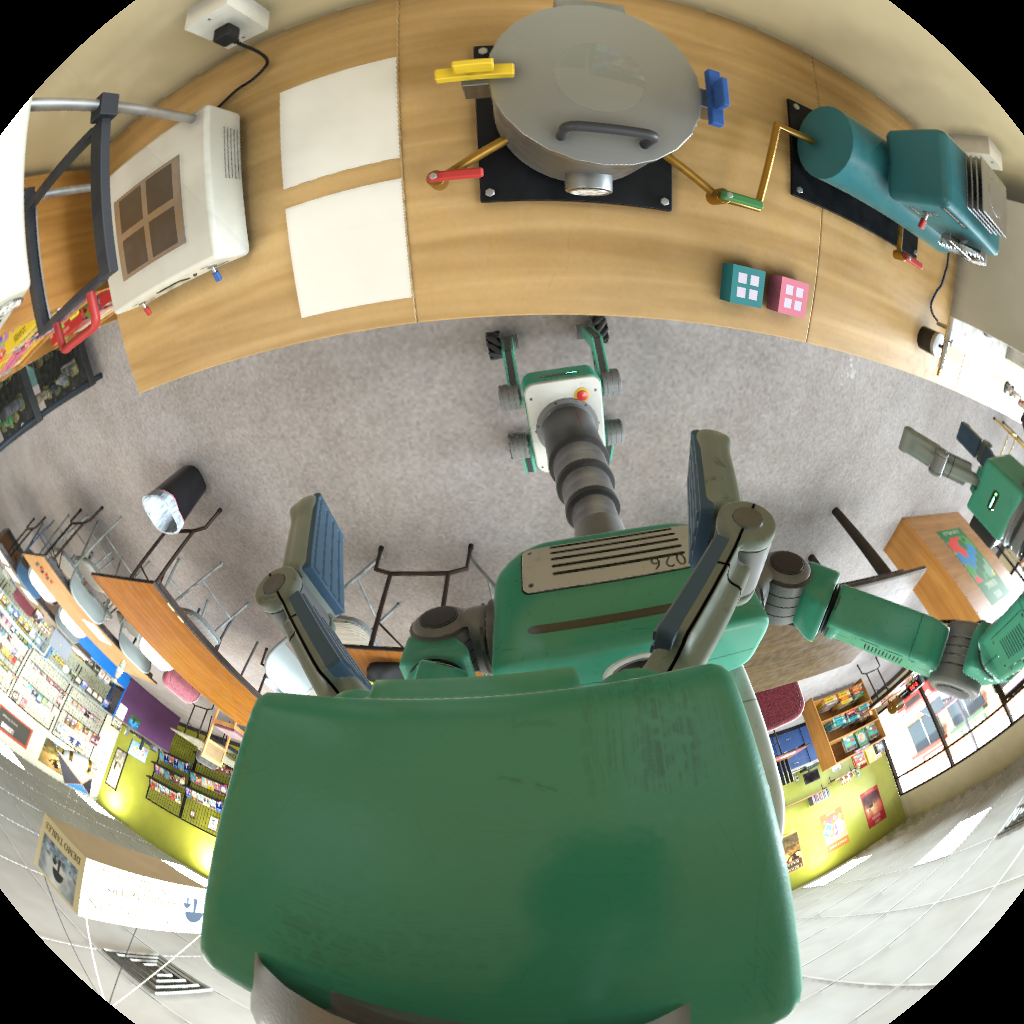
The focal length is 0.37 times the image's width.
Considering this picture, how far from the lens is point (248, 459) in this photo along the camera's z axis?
164.9 cm

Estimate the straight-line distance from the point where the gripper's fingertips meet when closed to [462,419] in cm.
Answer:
150.7

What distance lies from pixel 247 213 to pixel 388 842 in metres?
0.754

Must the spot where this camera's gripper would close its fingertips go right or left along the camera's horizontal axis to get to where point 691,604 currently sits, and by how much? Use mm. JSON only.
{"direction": "right", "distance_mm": 37}

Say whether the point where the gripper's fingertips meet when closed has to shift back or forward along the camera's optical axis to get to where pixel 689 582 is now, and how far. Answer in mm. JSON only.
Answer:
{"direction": "back", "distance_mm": 58}

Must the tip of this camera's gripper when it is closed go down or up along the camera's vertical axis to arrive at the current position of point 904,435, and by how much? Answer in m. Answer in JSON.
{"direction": "up", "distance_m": 0.061}

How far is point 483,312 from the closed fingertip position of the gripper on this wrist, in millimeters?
498

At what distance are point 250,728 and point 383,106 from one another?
27.00 inches

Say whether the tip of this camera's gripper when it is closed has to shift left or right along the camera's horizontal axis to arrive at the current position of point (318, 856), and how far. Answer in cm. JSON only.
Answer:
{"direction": "left", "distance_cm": 1.9}

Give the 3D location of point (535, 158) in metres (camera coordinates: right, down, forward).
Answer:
(0.028, -0.423, 0.320)

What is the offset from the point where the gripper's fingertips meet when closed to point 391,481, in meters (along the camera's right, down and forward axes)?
(-0.569, -0.136, 1.629)

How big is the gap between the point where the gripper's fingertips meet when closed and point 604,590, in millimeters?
430

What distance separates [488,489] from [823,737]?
6090mm

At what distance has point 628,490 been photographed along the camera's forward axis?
5.904 feet

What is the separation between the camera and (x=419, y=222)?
43.4 centimetres

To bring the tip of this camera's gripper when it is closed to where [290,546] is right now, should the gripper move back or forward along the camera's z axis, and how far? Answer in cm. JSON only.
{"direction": "back", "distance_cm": 2.4}

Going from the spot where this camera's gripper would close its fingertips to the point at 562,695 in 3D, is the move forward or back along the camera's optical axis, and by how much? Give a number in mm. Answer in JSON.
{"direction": "back", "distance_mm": 85}

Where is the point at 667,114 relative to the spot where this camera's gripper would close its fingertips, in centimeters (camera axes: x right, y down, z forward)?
(17.0, -41.8, 9.8)

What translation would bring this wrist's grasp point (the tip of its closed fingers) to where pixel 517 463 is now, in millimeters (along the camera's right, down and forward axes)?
(28, -209, 1580)

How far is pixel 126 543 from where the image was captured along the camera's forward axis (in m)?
2.045
